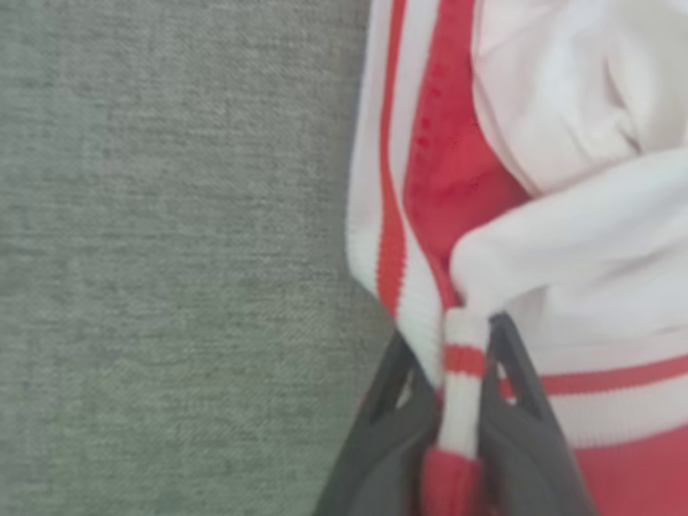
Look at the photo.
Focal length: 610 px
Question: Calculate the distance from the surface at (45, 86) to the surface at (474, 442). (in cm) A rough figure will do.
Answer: 10 cm

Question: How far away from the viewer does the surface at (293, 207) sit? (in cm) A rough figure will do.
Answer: 13 cm

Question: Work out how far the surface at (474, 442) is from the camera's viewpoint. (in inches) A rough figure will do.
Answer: 3 in

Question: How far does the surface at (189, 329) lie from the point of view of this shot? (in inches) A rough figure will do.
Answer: 5 in

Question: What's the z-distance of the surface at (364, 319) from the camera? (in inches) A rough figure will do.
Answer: 5 in

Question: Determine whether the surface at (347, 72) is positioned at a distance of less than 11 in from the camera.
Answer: Yes

